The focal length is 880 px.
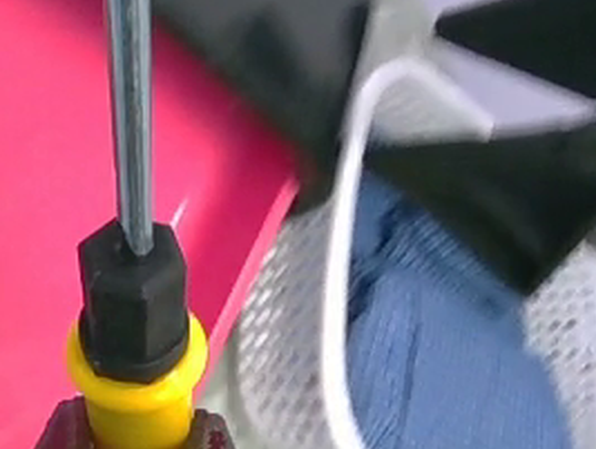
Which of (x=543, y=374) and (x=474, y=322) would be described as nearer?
(x=474, y=322)

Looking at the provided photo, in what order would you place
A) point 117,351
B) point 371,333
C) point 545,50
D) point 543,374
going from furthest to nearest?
point 543,374 → point 371,333 → point 545,50 → point 117,351

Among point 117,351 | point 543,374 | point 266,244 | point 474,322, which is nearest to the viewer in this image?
point 117,351

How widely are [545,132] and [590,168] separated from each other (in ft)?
0.058

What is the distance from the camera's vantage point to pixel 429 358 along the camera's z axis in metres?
0.537

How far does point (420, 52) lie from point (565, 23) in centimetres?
32.5

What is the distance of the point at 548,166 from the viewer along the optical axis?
0.974 ft

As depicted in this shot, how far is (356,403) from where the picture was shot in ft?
1.578

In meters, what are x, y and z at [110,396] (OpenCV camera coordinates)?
(-0.024, 0.022, 0.110)

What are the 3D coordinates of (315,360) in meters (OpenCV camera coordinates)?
(0.008, 0.064, 0.407)

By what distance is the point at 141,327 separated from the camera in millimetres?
104

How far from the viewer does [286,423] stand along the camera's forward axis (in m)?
0.434

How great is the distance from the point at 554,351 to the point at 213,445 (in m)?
0.589

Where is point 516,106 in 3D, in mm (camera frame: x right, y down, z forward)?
(172, -92, 739)

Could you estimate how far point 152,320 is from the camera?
0.343 feet

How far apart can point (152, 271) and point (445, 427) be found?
1.517 feet

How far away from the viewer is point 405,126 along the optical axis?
1.750 ft

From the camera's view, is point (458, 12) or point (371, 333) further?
point (371, 333)

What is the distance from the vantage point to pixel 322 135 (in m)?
0.245

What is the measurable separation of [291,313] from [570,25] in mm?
174

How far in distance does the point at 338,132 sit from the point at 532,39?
0.519 ft

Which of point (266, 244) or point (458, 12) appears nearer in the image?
point (266, 244)

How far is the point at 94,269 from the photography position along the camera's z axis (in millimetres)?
102
